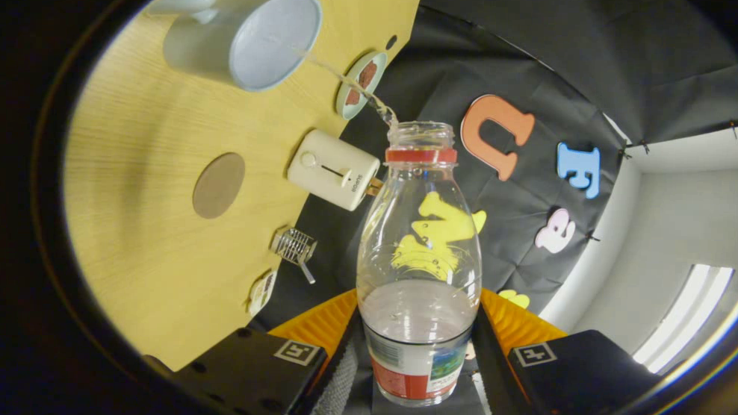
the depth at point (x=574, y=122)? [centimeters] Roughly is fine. Approximately 79 centimetres
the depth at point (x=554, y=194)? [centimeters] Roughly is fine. Approximately 89 centimetres
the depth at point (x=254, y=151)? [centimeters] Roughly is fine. Approximately 32 centimetres
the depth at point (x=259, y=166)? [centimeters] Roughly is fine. Approximately 36 centimetres
